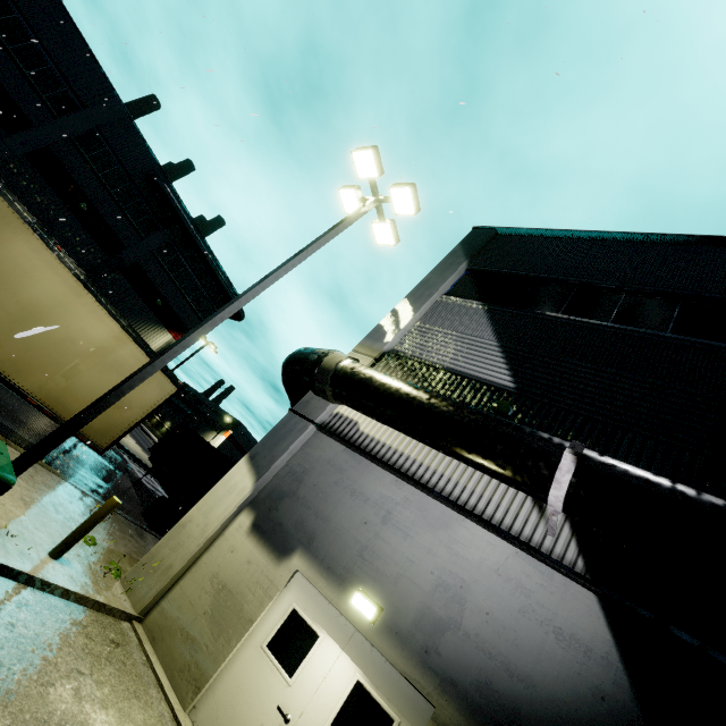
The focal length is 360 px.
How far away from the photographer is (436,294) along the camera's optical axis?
11547mm

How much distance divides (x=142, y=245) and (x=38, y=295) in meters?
22.8

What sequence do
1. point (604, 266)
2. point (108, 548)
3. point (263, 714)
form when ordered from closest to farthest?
point (263, 714) → point (108, 548) → point (604, 266)

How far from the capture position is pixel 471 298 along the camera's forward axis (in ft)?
36.5

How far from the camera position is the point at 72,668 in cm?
467

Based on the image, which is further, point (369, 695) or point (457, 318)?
point (457, 318)

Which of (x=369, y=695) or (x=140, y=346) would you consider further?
(x=140, y=346)

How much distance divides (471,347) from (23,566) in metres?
9.57

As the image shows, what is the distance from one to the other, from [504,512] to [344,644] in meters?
3.41

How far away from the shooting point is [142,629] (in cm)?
674

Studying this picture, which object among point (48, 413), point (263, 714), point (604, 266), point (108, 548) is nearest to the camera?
point (263, 714)

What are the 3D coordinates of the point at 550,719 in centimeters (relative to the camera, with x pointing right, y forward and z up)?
(233, 451, -443)

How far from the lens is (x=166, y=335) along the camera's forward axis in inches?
1217

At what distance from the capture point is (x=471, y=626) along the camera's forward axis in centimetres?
539

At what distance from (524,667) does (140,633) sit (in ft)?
21.2

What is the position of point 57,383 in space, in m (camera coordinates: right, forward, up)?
(-7.58, 9.00, -0.52)

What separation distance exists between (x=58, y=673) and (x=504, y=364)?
923 centimetres

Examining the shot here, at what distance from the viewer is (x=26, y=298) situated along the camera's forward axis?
8.16 m

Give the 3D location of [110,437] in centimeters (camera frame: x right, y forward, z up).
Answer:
(-712, 1023, -209)

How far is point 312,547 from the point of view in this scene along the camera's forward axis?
6.95 meters

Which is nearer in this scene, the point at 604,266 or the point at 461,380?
the point at 461,380

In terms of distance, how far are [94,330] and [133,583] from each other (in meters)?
6.05

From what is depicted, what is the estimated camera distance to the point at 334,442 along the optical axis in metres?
8.63
